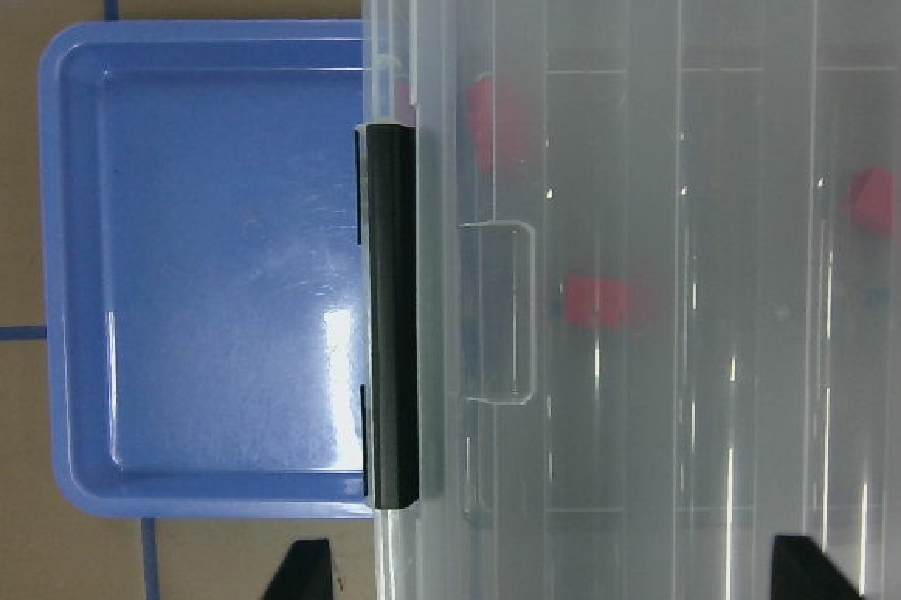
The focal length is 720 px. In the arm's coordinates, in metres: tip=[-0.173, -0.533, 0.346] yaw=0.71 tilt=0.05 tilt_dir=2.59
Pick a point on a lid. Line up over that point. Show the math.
Lid: at (208, 357)
Where the gripper would land: (526, 339)
Error right in the image ≈ -0.225 m
Error up in the image ≈ -0.011 m
Image right, in the arm's axes = (cos(yaw), sin(yaw)) = (cos(0.71), sin(0.71)) = (0.758, 0.652)
Image up, in the arm's axes = (-sin(yaw), cos(yaw)) = (-0.652, 0.758)
Move = error right × image right + error up × image up = -0.225 × (0.758, 0.652) + (-0.011) × (-0.652, 0.758) = (-0.163, -0.155) m
New position = tip + move = (-0.173, -0.533) + (-0.163, -0.155) = (-0.336, -0.688) m
Distance to move = √((-0.163)² + (-0.155)²) = 0.225 m
Lined up to begin with (within 0.02 m)? 0.225 ≥ 0.02, so no
